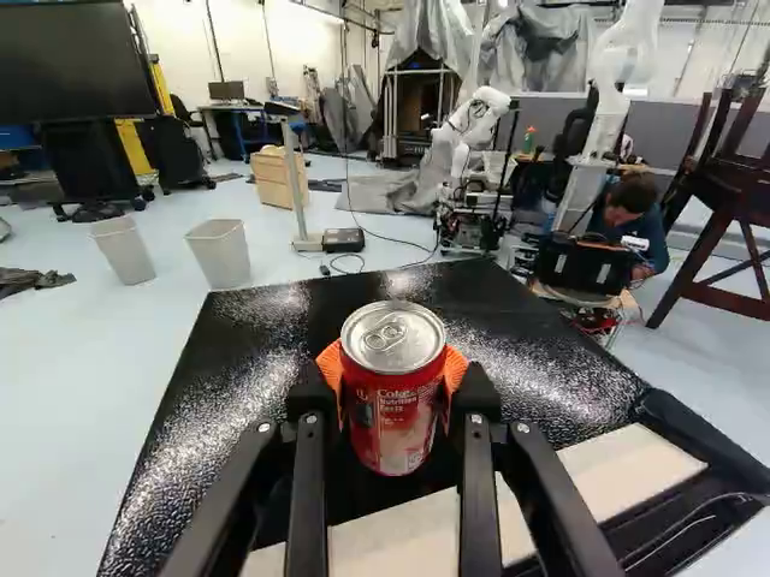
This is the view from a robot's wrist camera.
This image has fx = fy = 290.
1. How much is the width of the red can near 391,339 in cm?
4.9 centimeters
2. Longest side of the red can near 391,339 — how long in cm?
11.5 centimeters
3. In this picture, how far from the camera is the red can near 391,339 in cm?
15.8 centimeters
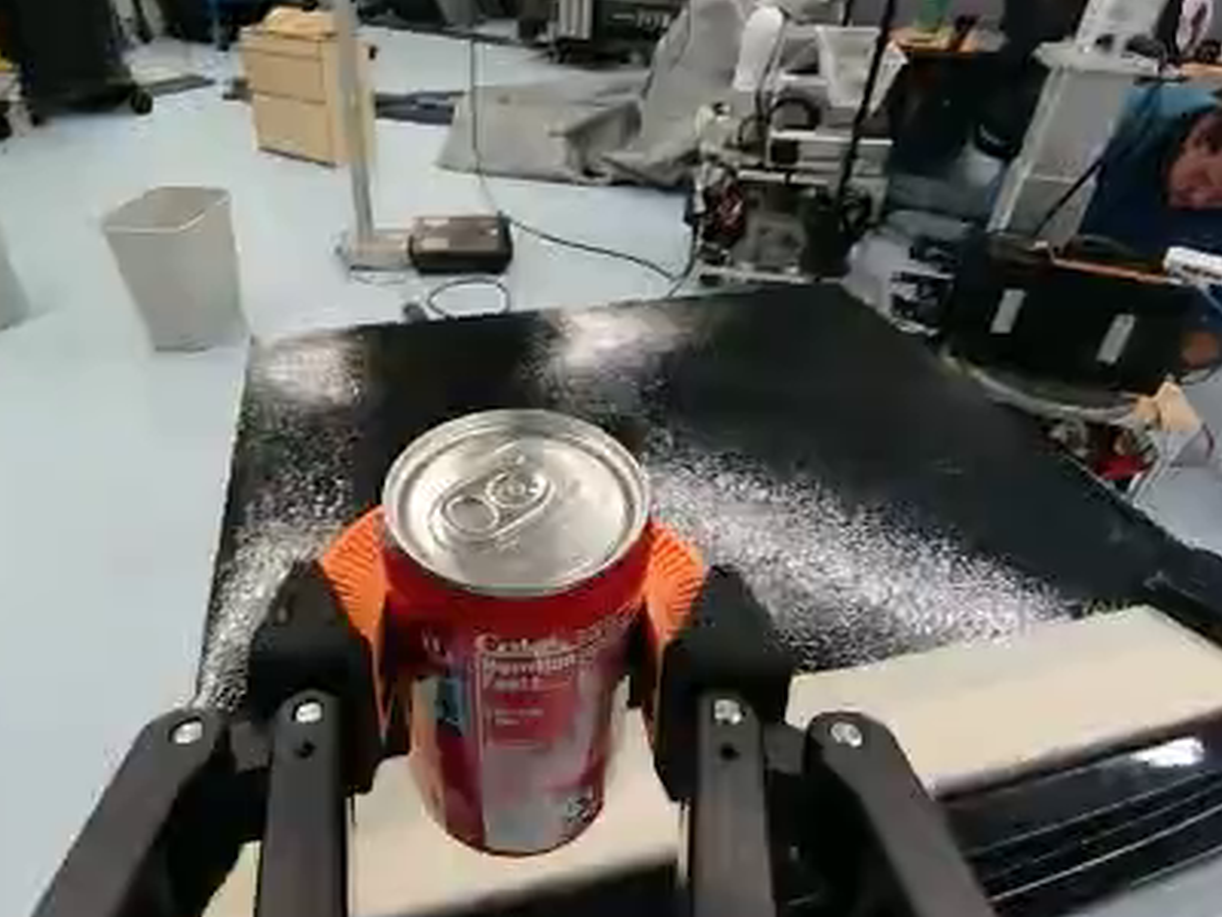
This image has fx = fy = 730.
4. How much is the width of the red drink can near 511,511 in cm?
4.9 centimeters
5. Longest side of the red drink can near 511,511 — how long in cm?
11.7 centimeters
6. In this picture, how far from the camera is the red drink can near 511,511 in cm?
15.8 centimeters
